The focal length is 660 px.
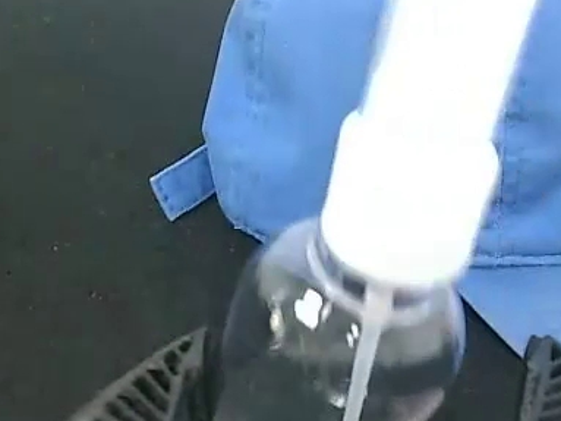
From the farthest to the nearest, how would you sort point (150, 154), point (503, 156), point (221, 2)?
point (221, 2) → point (150, 154) → point (503, 156)

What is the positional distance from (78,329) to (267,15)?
113 millimetres

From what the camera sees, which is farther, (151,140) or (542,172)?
(151,140)

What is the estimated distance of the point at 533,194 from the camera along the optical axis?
20.5cm

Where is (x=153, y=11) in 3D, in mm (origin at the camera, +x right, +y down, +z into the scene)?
(-64, -101, 341)

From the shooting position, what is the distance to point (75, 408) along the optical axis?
0.588 feet

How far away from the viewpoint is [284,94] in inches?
8.40

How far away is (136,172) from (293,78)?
0.256 ft

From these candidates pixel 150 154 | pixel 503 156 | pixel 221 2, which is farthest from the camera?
pixel 221 2

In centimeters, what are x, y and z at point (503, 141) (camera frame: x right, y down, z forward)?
(6.6, -2.0, 19.9)

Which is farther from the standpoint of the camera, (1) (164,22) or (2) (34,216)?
(1) (164,22)

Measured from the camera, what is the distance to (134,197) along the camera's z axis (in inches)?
9.59

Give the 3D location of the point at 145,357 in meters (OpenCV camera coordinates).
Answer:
(-0.039, 0.043, 0.192)

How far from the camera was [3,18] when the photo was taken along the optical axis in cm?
32.0

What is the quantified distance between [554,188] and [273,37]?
0.098m

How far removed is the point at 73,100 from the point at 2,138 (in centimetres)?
3.6

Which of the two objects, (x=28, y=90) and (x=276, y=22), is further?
(x=28, y=90)

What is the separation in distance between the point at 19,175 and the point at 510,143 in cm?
17.2

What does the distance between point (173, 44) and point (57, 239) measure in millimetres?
134

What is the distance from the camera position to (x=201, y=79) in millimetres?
305

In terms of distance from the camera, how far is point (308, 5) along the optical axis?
0.209 metres

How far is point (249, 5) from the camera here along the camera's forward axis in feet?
0.713

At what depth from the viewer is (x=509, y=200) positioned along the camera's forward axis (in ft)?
0.679
